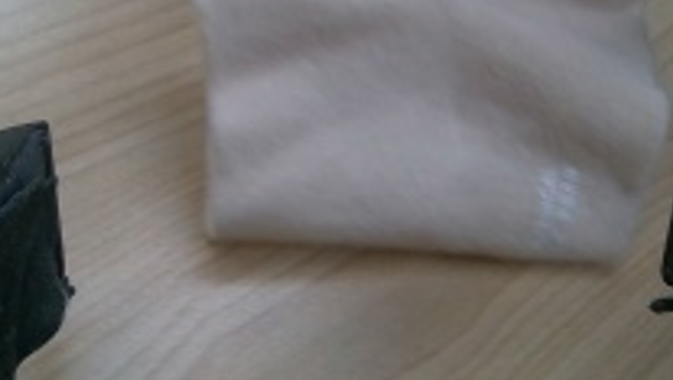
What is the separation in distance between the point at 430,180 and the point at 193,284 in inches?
1.87

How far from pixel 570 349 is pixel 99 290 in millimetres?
87

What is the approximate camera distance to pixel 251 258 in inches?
5.09

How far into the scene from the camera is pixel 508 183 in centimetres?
14.0

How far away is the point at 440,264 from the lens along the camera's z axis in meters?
0.140

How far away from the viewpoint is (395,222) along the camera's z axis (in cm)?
13.2

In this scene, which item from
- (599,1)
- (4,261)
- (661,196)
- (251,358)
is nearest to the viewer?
(4,261)

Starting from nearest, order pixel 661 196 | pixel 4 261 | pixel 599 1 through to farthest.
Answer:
1. pixel 4 261
2. pixel 599 1
3. pixel 661 196

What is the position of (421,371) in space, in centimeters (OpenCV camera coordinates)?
(1.4, 3.2, 12.6)

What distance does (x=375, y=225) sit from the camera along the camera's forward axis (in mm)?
131

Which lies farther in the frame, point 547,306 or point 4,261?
point 547,306

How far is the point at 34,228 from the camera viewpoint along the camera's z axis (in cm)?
8.5

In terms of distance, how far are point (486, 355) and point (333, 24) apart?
0.066 metres

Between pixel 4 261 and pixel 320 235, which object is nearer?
pixel 4 261

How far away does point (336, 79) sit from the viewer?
0.420 feet

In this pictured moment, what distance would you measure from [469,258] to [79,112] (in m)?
0.083

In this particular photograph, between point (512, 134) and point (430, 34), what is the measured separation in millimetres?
26

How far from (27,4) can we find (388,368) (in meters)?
0.107

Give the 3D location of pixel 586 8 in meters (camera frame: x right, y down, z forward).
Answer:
(0.049, -0.036, 0.140)

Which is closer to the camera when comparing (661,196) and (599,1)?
(599,1)

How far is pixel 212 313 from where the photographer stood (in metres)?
0.122

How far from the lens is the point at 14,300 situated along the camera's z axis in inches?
3.17

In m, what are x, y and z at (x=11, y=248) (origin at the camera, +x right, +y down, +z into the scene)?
(-0.037, 0.007, 0.078)
